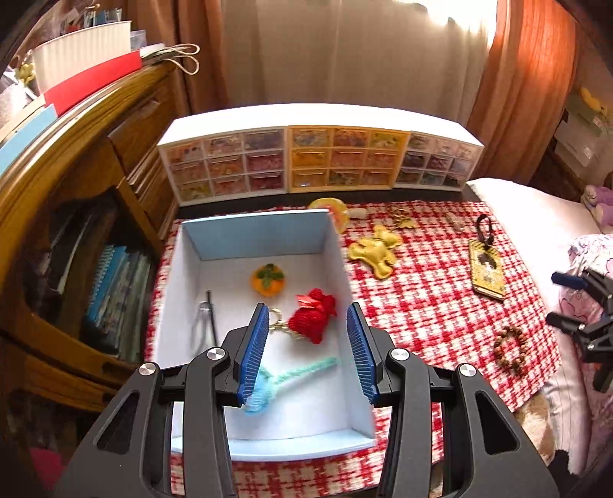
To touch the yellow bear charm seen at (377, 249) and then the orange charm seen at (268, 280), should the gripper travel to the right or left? Left
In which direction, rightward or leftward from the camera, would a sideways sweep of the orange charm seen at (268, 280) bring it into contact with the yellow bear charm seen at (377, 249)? Rightward
